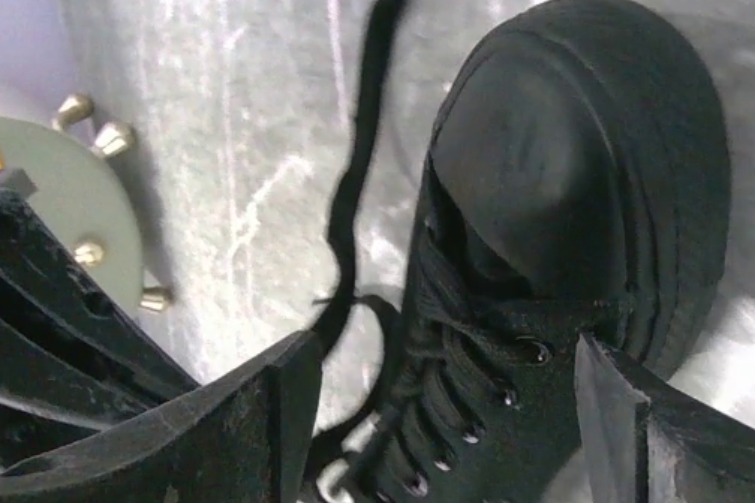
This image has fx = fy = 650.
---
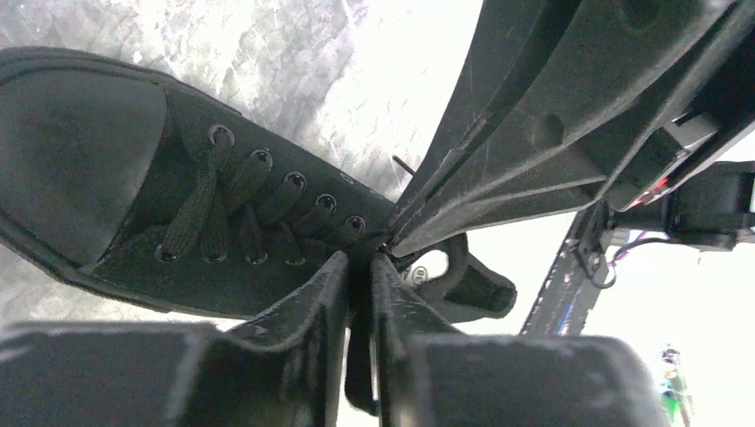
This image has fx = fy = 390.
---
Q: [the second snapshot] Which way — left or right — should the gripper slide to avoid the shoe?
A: right
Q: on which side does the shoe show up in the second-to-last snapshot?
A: right
